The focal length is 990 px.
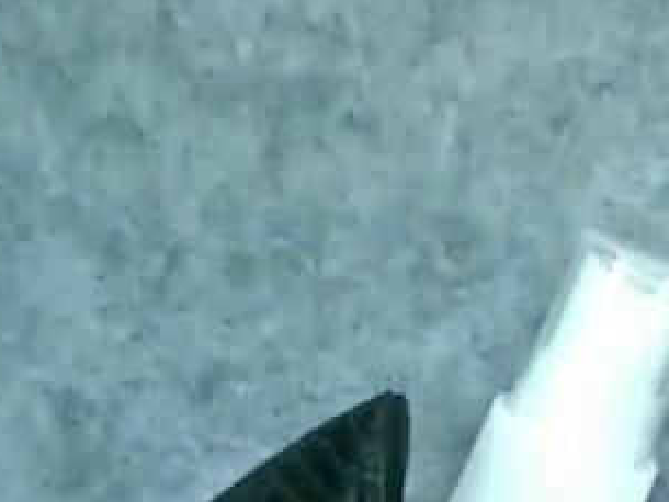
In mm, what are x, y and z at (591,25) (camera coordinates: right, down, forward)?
(32, -28, 121)

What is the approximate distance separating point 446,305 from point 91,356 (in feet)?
0.171

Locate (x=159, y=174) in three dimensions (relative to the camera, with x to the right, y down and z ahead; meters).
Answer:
(-0.024, -0.011, 0.141)

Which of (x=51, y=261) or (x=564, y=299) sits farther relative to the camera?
(x=51, y=261)

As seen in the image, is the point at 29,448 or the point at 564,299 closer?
the point at 564,299

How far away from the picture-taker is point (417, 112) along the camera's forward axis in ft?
0.423

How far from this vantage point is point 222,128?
137mm

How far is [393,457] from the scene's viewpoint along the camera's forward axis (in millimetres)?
119

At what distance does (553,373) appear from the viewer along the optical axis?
0.114 meters

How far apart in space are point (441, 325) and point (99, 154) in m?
0.053

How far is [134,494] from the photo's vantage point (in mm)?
150

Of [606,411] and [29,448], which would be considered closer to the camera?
[606,411]

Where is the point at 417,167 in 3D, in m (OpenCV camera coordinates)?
(0.011, -0.011, 0.130)

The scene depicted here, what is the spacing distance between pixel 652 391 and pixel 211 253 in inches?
2.48

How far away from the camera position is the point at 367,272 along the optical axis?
13.4 cm

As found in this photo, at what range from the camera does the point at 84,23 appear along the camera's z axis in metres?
0.140

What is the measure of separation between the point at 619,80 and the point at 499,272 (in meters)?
0.030

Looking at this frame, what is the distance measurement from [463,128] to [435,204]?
1.1 cm

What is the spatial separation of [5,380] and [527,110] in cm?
8.5

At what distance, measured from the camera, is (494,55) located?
12.5 centimetres

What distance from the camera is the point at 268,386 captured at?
0.141 m
